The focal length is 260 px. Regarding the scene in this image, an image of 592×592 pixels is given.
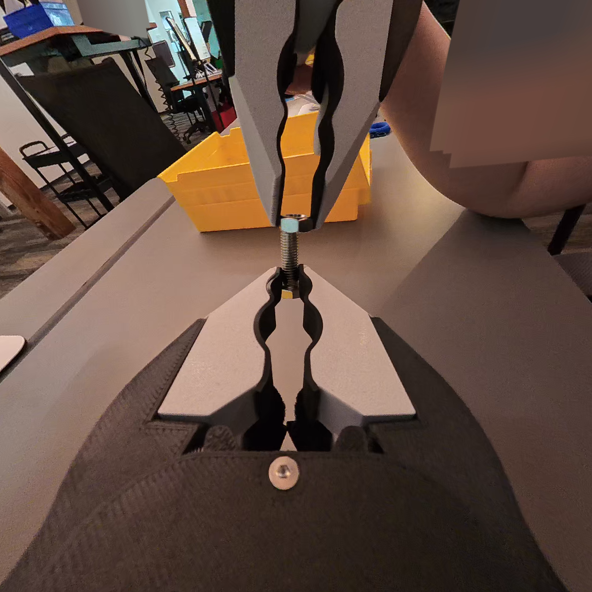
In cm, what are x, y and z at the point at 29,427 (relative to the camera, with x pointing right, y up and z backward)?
(-24.8, -12.2, -24.0)

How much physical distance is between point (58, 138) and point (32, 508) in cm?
200.1

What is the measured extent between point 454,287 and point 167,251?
40.7 cm

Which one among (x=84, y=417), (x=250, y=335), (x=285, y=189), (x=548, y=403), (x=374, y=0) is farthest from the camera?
(x=285, y=189)

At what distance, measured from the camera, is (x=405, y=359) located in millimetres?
80

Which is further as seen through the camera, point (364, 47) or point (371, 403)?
point (364, 47)

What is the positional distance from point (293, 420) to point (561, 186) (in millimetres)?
319

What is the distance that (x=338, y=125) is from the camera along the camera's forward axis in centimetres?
11.8

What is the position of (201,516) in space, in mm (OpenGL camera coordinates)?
(-16, -38, -45)

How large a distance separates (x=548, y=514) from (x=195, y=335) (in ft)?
0.665

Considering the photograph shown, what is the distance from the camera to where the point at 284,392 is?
21.6 centimetres

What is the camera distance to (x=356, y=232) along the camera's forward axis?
13.95 inches

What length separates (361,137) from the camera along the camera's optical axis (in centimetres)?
12.3

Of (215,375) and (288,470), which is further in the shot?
(215,375)

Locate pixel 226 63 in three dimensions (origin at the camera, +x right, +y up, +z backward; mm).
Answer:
(-29, 96, -105)

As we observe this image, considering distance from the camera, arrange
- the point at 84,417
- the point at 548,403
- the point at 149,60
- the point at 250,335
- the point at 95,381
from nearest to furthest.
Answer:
the point at 250,335, the point at 548,403, the point at 84,417, the point at 95,381, the point at 149,60

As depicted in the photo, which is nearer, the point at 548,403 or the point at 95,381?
the point at 548,403

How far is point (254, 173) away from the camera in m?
0.125

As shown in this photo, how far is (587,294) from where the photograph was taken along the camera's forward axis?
0.339 metres

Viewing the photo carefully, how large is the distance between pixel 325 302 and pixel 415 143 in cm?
23.7

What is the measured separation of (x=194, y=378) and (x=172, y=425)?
1.3cm

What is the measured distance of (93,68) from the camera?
0.825m

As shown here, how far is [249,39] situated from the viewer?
4.11 inches
